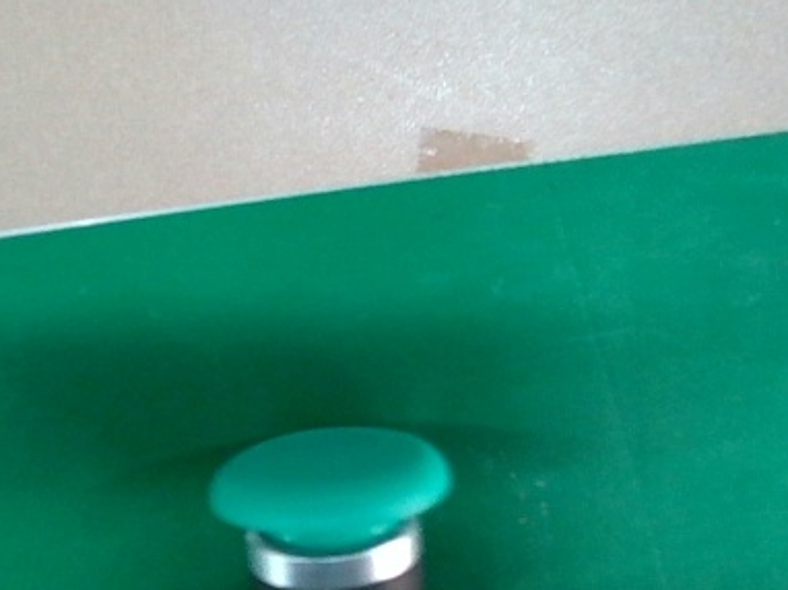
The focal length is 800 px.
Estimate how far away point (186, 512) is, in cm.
15.0
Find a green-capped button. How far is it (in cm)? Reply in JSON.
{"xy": [331, 489], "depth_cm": 13.2}
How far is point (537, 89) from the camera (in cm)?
20.6
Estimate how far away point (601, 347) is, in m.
0.15
